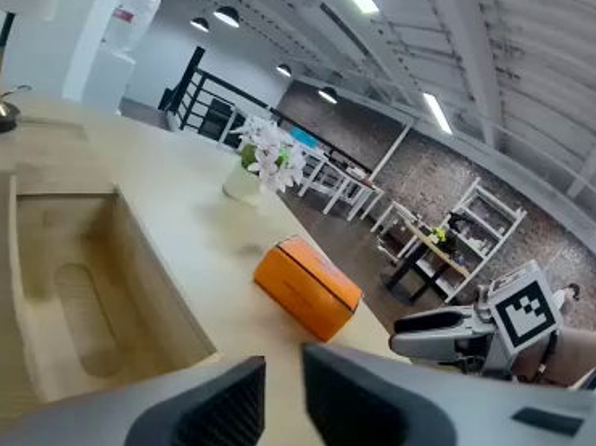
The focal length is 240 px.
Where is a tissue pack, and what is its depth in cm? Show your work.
Pixel: (308, 289)
Edges: (268, 250), (347, 323)
Span in pixels = √((347 - 268)² + (323 - 250)²) = 108 px
Physical span ≈ 15.5 cm
Distance from the camera = focal length × physical span / span in pixels = 240 × 15.5 / 108 = 34.4 cm
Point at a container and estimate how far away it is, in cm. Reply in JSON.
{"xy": [87, 298], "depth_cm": 19.5}
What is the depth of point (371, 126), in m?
4.927
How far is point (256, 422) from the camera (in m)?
0.093
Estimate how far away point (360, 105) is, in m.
5.094
